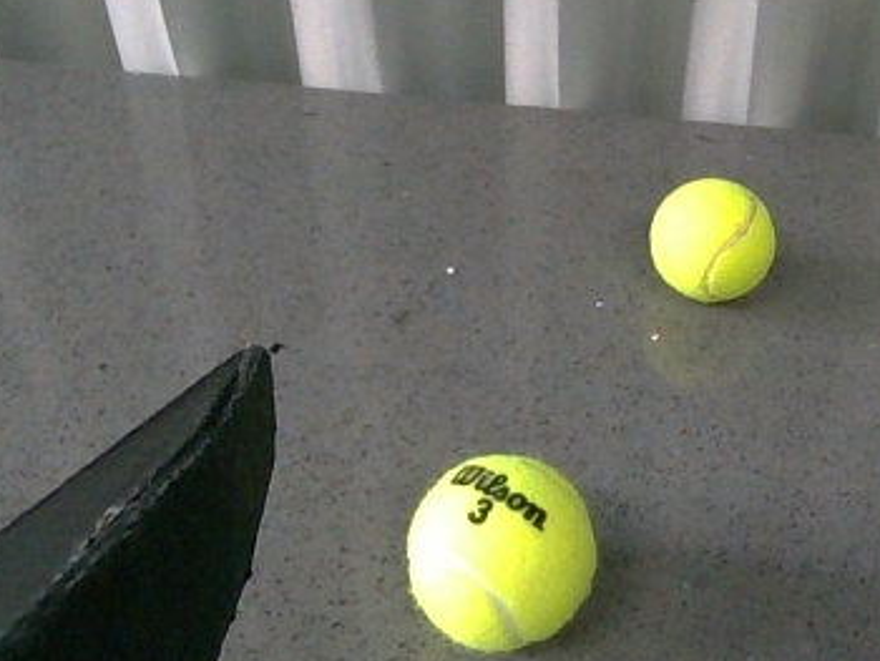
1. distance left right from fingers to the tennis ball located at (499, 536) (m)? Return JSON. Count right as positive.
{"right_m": -0.038}
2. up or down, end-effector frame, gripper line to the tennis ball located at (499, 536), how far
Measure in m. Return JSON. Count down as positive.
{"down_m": 0.207}
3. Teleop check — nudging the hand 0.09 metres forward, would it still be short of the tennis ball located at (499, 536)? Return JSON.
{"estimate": true}
